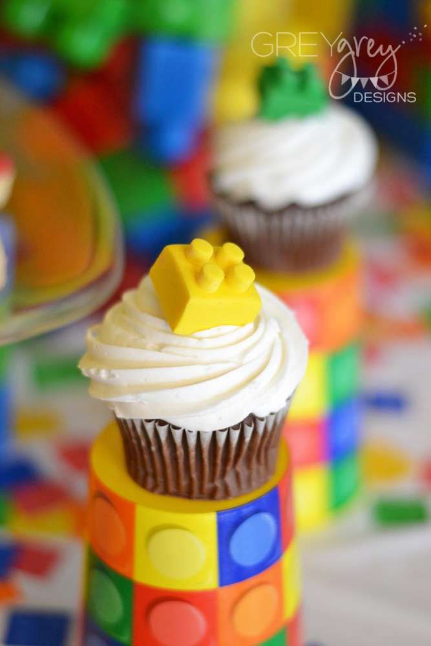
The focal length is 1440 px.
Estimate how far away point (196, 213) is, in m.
0.790
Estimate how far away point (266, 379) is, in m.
0.432
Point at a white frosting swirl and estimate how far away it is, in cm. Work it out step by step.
Position in the image: (194, 364)
Edge pixels: (81, 362), (304, 367)
Apparent size = sqrt((304 - 81)^2 + (367 - 362)^2) = 223 px
Actual size ≈ 6.7 cm
Depth = focal length * actual size / apparent size = 1440 * 6.7 / 223 = 43.3 cm
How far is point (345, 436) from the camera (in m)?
0.601
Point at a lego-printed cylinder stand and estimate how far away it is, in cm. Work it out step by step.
Position in the image: (324, 387)
Edge pixels: (318, 527), (346, 244)
Apparent size = sqrt((346 - 318)^2 + (527 - 244)^2) = 284 px
Actual size ≈ 11.5 cm
Depth = focal length * actual size / apparent size = 1440 * 11.5 / 284 = 58.3 cm
